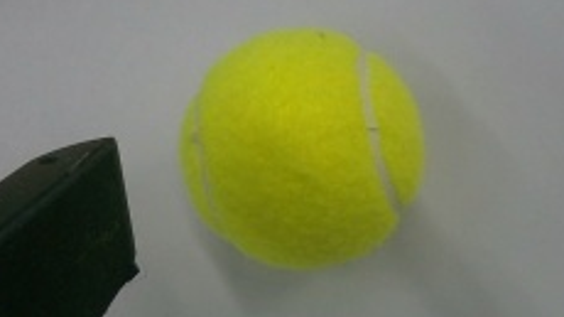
> Depth of the ball from the viewer?
5.0 in
> How wide do my fingers need to spread to hold the ball?
2.5 in
